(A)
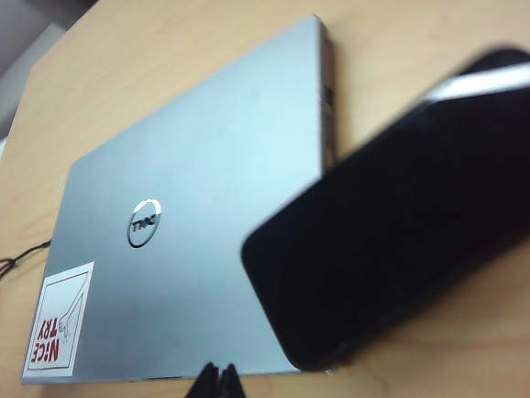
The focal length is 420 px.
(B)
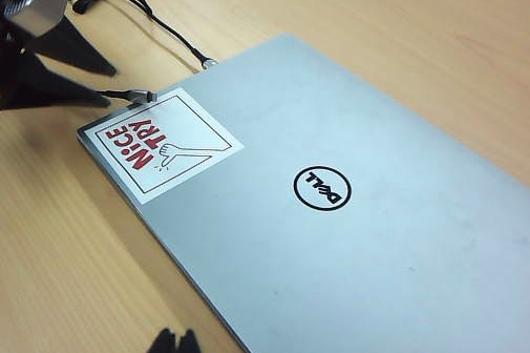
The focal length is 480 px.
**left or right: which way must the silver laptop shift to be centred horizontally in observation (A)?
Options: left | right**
right

